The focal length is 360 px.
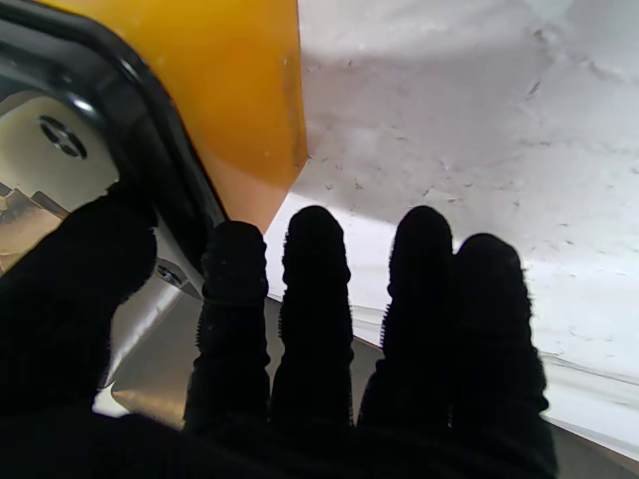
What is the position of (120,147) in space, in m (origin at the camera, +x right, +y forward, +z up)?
(-0.041, 0.074, 0.019)

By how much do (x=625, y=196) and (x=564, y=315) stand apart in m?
0.090

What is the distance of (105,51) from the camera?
0.067m

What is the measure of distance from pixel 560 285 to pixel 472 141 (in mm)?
88

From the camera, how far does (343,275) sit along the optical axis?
0.122 metres

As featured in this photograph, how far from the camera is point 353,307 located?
1.063 feet

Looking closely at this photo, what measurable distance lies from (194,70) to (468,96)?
0.080 meters

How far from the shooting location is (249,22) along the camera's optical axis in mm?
93

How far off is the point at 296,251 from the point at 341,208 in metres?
0.082

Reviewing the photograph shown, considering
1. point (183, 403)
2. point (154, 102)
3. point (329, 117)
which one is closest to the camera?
point (154, 102)

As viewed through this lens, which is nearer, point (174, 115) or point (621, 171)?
point (174, 115)

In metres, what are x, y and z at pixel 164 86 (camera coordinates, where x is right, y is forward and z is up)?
(-0.033, 0.076, 0.032)

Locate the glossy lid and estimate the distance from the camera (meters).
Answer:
(104, 99), 0.068 meters

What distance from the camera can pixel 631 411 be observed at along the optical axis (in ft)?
0.776

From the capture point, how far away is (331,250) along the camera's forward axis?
12.2 centimetres

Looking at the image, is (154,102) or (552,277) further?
(552,277)

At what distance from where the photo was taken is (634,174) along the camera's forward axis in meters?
0.109

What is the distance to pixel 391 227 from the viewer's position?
191mm

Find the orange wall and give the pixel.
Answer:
[231, 78]
